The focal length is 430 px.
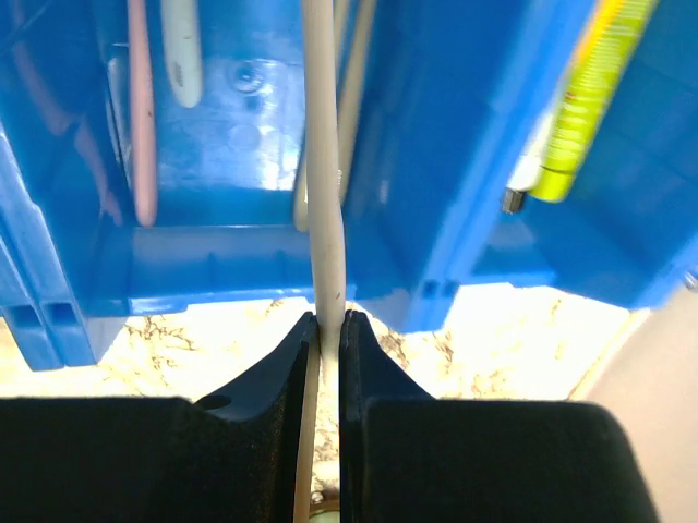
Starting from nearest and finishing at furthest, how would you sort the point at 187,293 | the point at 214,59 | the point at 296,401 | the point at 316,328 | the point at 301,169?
the point at 296,401
the point at 316,328
the point at 214,59
the point at 187,293
the point at 301,169

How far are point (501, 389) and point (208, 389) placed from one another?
37.1 cm

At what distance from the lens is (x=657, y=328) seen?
522 mm

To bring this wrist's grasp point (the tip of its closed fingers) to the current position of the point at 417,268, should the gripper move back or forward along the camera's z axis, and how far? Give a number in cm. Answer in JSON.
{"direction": "forward", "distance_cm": 3.9}

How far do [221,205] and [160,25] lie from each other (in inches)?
3.87

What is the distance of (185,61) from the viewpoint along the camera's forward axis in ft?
0.651

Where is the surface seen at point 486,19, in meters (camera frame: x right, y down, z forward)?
(0.043, -0.079, 0.134)

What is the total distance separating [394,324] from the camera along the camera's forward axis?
21.5 cm

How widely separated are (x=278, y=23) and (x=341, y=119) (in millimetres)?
55

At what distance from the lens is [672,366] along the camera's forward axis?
0.511 meters

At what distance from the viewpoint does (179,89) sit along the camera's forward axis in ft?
0.674

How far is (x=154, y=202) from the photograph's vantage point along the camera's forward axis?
0.793 ft

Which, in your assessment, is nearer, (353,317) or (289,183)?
(353,317)

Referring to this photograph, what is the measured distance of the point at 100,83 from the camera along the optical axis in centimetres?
18.7

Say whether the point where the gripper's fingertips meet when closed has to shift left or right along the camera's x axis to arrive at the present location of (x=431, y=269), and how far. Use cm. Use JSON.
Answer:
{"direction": "right", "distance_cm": 4.0}

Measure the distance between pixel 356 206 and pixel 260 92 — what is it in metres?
0.082

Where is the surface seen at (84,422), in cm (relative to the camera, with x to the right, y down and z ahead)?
(-2.1, 1.2, 3.2)

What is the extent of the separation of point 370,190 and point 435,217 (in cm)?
7.0

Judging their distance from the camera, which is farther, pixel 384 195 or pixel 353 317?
pixel 384 195

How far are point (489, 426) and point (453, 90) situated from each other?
0.482 feet

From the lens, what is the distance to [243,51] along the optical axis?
203 millimetres

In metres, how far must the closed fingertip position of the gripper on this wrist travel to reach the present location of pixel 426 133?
0.085

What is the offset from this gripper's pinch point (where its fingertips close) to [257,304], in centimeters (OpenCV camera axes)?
(-6.6, 1.0, 17.9)

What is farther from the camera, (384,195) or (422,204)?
(384,195)

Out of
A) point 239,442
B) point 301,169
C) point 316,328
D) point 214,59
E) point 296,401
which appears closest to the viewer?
point 239,442

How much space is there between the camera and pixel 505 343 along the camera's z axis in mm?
476

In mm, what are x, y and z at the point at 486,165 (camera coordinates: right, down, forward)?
(47, -36, 150)
